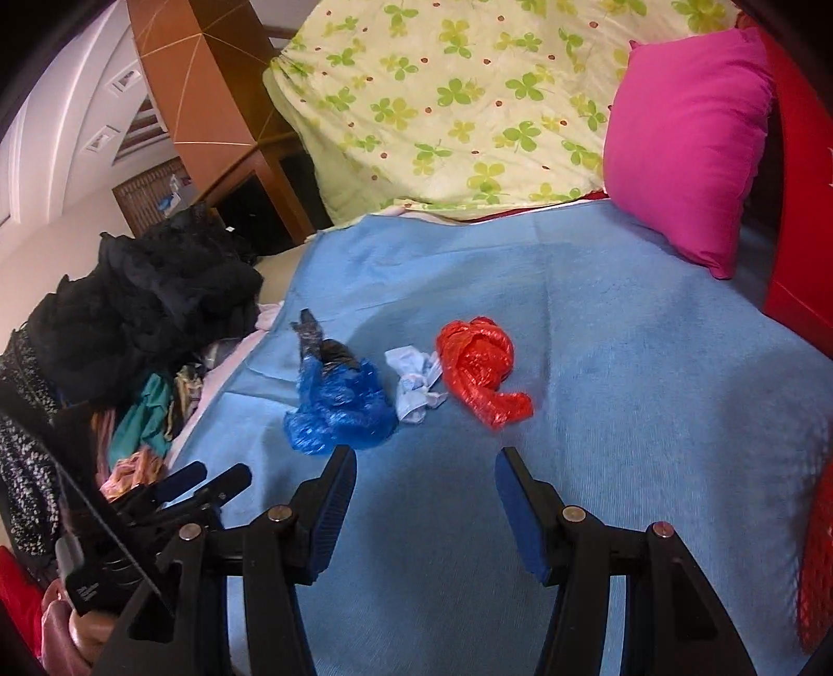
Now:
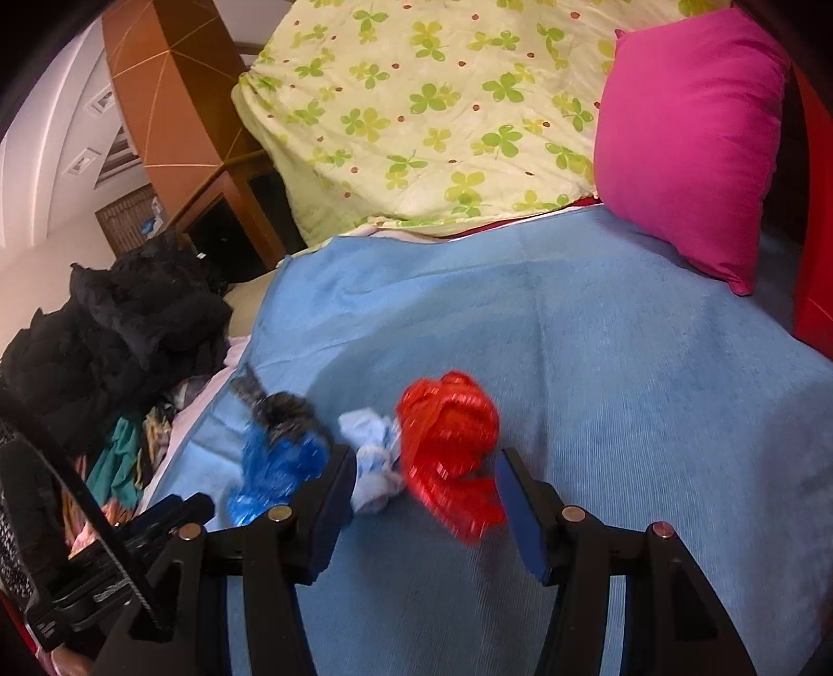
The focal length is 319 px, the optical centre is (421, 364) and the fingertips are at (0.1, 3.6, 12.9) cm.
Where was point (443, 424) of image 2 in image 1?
[474, 348]
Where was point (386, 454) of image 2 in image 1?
[424, 379]
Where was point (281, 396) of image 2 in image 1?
[328, 342]
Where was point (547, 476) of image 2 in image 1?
[549, 394]
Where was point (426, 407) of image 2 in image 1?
[460, 337]
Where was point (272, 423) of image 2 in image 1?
[323, 360]
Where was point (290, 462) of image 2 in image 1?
[349, 380]
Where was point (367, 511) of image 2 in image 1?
[410, 421]
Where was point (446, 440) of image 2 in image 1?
[476, 359]
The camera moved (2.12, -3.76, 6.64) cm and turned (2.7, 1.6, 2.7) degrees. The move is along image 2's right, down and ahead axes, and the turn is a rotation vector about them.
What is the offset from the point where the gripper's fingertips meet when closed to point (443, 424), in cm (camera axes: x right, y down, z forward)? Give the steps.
In image 1: (474, 348)
Lens distortion: small
Without the rotation = (474, 348) rotated by (-2.7, -1.6, -2.7) degrees = (464, 361)
Shift in y = 361 - 424 = -63 px
Pixels from centre = 361 - 364 = -3 px
Depth = (focal length * move down - pixels from centre * move ahead) / shift = (319 * (-3.76) - (-3) * 6.64) / (-63) = (-1199.44 - (-19.92)) / (-63) = -1179.52 / (-63) = 18.7 cm
Right of the camera = (x - centre x) * depth / focal length = (443 - 421) * 18.7 / 319 = 1.3 cm
Down from the camera = (y - centre y) * depth / focal length = (424 - 364) * 18.7 / 319 = 3.5 cm
Offset = (right, down, depth) - fingertips = (1.3, 3.5, 18.7) - (0.1, 3.6, 12.9) = (1.2, -0.1, 5.8) cm
Between the fingers? no
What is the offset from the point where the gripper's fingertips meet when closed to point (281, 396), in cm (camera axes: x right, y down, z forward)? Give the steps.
In image 1: (328, 342)
Lens distortion: too large to triangulate
Depth by eye: about 30.6 cm
Right of the camera: about -14.5 cm
Down from the camera: about 3.3 cm
Offset = (right, down, depth) - fingertips = (-14.5, 3.3, 30.6) - (0.1, 3.6, 12.9) = (-14.6, -0.3, 17.7) cm
Between the fingers? no
